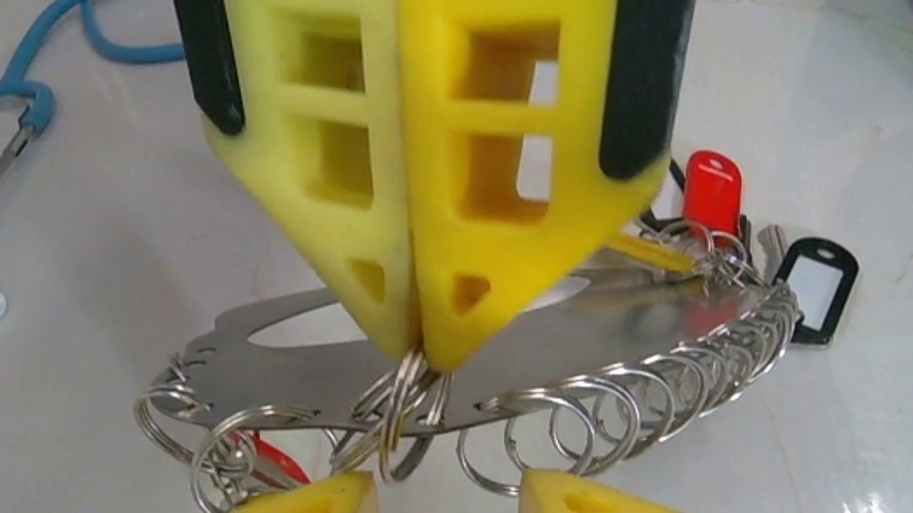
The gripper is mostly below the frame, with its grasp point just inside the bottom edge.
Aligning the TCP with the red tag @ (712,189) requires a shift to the right.
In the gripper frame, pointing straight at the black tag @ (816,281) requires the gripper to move down.
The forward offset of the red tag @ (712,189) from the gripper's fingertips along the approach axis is 162 mm.
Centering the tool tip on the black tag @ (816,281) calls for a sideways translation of 123 mm to the right.
